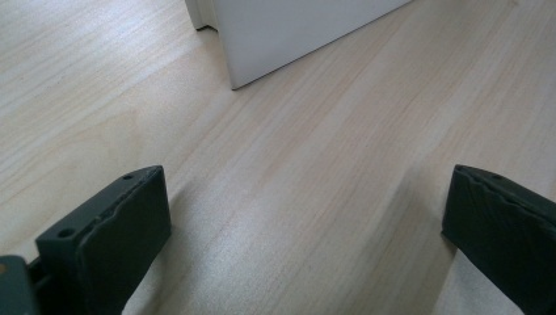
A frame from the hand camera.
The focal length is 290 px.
Q1. Which is the more distant of the spot at pixel 184,269 and the spot at pixel 122,126?
A1. The spot at pixel 122,126.

Q2. does the spot at pixel 294,185 sit closer to the lens than the spot at pixel 68,58 does
True or false?
A2. True.

Q3. Which is at a greater distance from the camera, the spot at pixel 108,209 or the spot at pixel 239,53?
A3. The spot at pixel 239,53.

Q4. Estimate depth: the book at pixel 289,33. (in inches)
A4. 4.7 inches.

Q5. Please tell me the depth of the spot at pixel 127,68 as seen from the camera. (in inches)
A5. 5.1 inches.

